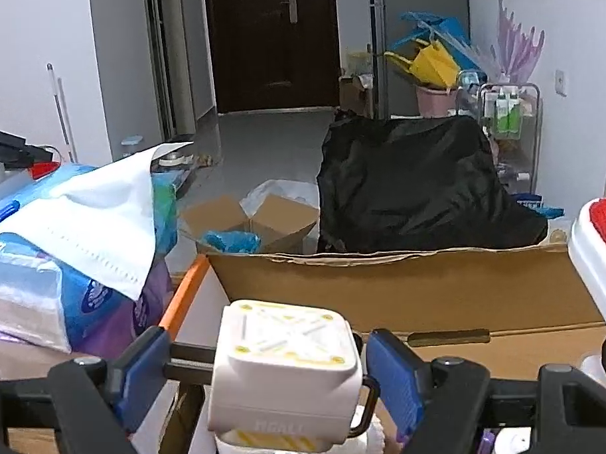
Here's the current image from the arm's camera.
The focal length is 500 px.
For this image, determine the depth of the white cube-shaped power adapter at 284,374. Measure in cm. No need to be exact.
~13 centimeters
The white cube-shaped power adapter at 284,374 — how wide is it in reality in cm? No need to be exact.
~4 centimeters
